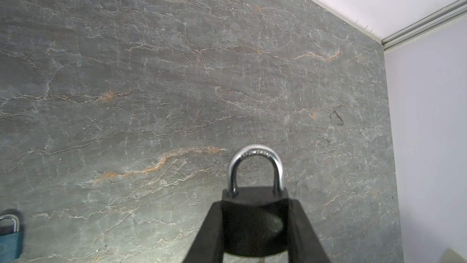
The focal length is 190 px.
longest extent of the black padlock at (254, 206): 4.8 cm
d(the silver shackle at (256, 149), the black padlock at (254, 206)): 2.4 cm
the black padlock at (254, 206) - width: 3.1 cm
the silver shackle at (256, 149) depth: 8.4 cm
